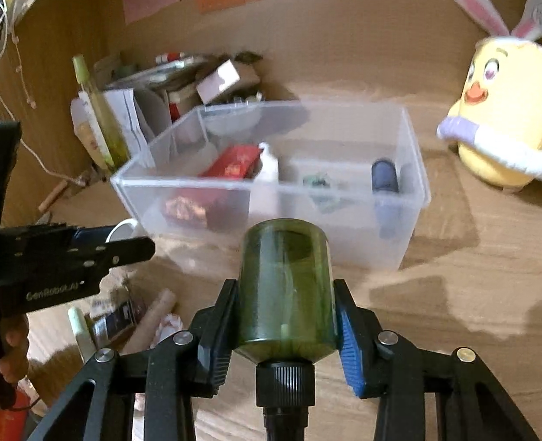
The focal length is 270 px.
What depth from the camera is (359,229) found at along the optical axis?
0.564 feet

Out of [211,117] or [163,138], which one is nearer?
[163,138]

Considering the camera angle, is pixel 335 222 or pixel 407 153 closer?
pixel 335 222

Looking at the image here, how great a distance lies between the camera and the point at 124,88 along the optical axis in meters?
0.314

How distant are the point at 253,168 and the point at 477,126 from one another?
0.799ft

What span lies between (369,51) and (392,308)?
0.333m

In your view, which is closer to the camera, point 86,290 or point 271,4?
point 86,290

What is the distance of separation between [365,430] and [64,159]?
60.8cm

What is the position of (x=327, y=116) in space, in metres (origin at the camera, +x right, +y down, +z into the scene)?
(0.061, -0.115, 0.276)

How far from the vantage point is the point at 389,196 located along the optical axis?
0.479 feet

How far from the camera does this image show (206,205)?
0.669 feet

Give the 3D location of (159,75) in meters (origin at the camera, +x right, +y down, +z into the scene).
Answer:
(-0.158, -0.201, 0.310)

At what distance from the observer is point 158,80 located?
1.000 feet

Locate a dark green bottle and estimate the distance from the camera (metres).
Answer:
[287, 284], 0.093 metres

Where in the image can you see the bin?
(413, 193)

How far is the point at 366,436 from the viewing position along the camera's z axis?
109 millimetres

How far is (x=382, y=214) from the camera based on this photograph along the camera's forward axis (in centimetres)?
15.6

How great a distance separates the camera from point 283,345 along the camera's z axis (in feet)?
0.267

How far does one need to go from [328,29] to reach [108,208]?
15.81 inches
